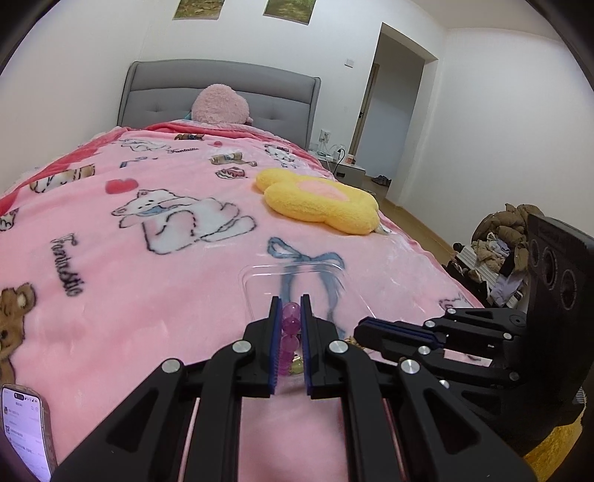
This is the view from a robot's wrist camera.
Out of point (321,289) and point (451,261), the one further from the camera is point (451,261).
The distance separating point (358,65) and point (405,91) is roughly 83.9 inches.
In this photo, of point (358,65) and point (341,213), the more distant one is point (358,65).
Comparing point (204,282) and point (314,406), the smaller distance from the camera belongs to point (314,406).
